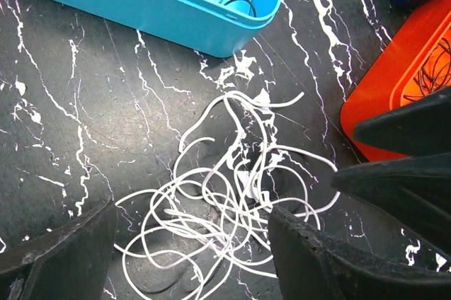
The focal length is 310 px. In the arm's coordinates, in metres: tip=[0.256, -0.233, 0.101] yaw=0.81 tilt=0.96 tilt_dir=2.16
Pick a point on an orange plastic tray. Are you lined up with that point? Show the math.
Orange plastic tray: pixel (386, 83)
Going straight down, the gripper lands at: (156, 201)
Gap right in the image: about 0.181 m
Gap up in the image: about 0.097 m
Image right, in the arm's axes = (cos(yaw), sin(yaw)) = (cos(0.81), sin(0.81)) = (0.689, 0.724)
Image up, in the arm's axes = (-sin(yaw), cos(yaw)) = (-0.724, 0.689)
Move = gap right * image right + gap up * image up = 0.181 * (0.689, 0.724) + 0.097 * (-0.724, 0.689) = (0.054, 0.198) m
New position = tip + move = (0.256, -0.233) + (0.054, 0.198) = (0.310, -0.035) m
Length of the move = sqrt(0.054^2 + 0.198^2) = 0.205 m
Lined up (within 0.02 m)? 0.205 >= 0.02, so no
